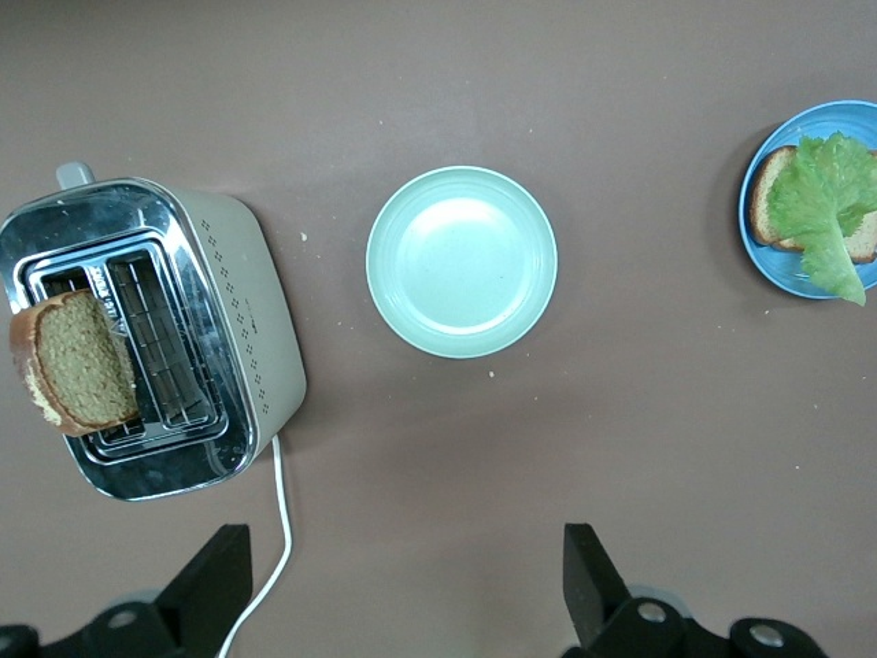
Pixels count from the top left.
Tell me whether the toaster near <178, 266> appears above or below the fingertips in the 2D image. Above.
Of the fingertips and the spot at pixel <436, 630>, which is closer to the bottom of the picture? The spot at pixel <436, 630>.
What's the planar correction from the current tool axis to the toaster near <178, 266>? 7.4 inches left, 3.6 inches up.
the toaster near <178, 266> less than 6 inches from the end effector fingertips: Nope.
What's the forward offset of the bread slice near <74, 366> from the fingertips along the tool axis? About 8.7 inches.
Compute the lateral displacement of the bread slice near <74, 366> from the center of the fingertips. 10.2 inches left.
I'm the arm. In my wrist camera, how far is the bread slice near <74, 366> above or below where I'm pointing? 0.8 inches up.
